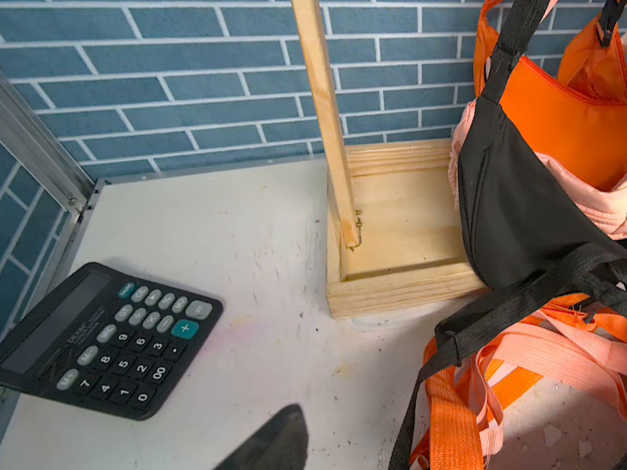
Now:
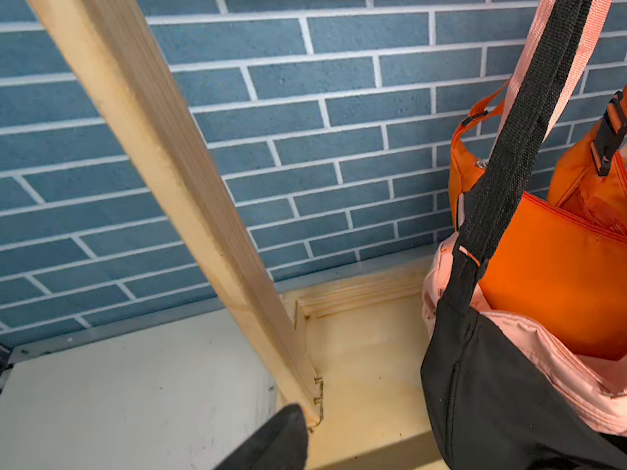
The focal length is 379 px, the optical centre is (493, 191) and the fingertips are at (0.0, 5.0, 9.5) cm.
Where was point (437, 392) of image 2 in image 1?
[469, 177]
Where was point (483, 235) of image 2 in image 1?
[513, 40]
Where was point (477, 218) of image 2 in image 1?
[510, 26]
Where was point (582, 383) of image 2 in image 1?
[585, 187]
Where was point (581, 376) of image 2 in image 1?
[584, 184]
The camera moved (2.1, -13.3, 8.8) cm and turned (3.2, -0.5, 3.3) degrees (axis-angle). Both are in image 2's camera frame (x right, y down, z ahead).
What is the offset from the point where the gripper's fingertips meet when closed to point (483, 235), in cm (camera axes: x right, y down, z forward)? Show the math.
In image 1: (513, 40)
Lens distortion: small, but non-square pixels can throw off triangulation
Depth ≈ 25.2 cm
Right of the camera ≈ -0.7 cm
Down from the camera ≈ 2.7 cm
Offset = (right, down, depth) − fingertips = (-0.7, 2.7, 25.2) − (0.0, 5.0, 9.5) = (-0.7, -2.3, 15.7) cm
Between the fingers? no
